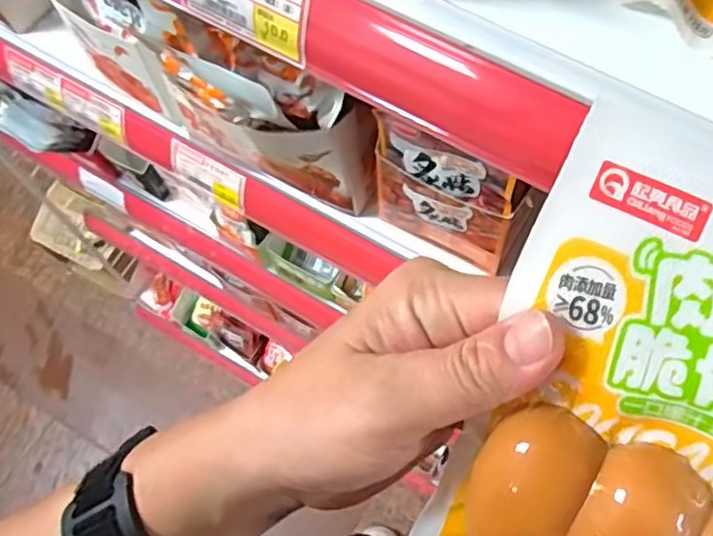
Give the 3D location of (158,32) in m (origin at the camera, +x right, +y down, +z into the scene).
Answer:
(-0.128, -0.153, 0.462)

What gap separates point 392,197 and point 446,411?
1.032ft

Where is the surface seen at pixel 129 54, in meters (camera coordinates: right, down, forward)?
(-0.164, -0.155, 0.517)

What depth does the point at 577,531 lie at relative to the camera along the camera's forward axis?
0.579 feet

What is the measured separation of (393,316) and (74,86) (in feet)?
1.677

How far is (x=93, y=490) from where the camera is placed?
251 millimetres

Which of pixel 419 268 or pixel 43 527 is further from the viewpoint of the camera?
pixel 43 527

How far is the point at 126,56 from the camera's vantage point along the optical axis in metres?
0.519

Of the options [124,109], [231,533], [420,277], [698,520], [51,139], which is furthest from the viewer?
[51,139]

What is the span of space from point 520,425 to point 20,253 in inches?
61.74

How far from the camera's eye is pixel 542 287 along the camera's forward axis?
0.180 metres

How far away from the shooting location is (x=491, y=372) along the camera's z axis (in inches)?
7.10

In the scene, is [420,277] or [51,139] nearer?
[420,277]

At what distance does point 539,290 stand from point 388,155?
10.83 inches

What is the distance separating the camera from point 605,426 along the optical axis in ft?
0.593

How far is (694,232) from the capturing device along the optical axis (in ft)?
0.558

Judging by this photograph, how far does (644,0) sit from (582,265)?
15.4 centimetres

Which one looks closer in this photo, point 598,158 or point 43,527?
point 598,158

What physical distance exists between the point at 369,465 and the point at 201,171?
16.82 inches

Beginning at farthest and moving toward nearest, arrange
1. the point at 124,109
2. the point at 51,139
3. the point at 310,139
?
the point at 51,139, the point at 124,109, the point at 310,139

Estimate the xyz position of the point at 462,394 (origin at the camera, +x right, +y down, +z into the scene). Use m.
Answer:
(0.030, 0.036, 0.183)

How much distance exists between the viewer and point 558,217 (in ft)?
0.584

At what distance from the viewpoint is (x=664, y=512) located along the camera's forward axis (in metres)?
0.167
